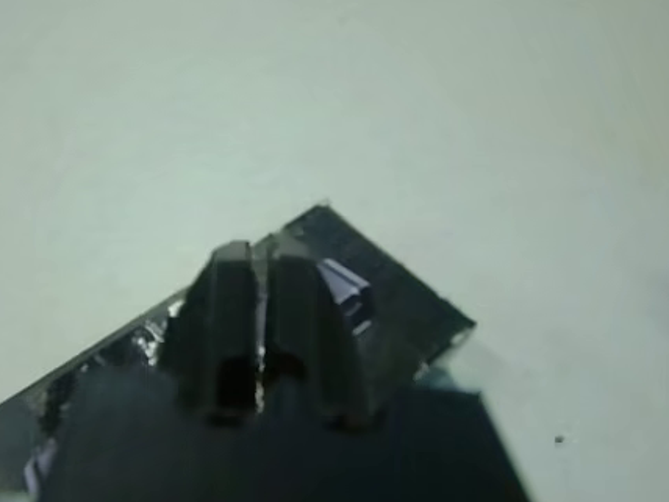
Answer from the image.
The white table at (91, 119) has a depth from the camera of 17.3 centimetres.
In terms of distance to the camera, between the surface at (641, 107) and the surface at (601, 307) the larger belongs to the surface at (641, 107).
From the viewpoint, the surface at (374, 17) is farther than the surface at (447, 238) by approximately 8.7 centimetres.
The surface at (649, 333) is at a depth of 13.7 centimetres.
